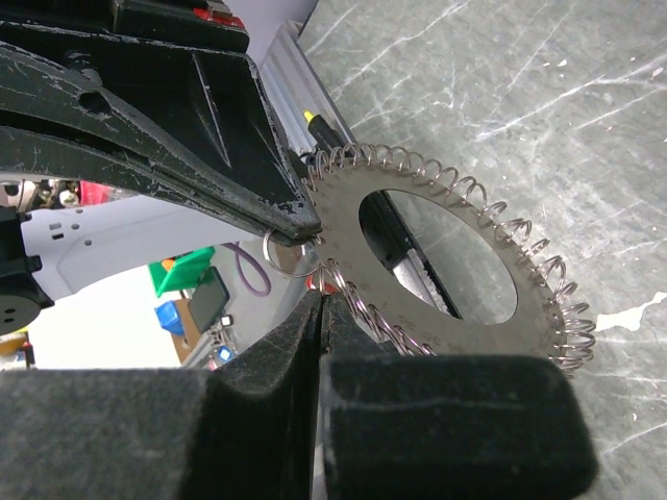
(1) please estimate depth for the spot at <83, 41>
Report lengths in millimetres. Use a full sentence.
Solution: The estimated depth of the spot at <83, 41> from the camera is 130 mm.
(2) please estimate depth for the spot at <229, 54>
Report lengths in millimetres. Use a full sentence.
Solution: The estimated depth of the spot at <229, 54> from the camera is 162 mm.
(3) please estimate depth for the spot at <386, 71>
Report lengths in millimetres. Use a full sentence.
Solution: The estimated depth of the spot at <386, 71> from the camera is 470 mm.
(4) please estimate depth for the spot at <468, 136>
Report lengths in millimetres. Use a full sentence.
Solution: The estimated depth of the spot at <468, 136> from the camera is 402 mm.
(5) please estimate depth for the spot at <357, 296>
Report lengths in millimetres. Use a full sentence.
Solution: The estimated depth of the spot at <357, 296> from the camera is 151 mm.
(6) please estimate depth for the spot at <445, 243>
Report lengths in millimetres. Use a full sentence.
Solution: The estimated depth of the spot at <445, 243> from the camera is 431 mm.
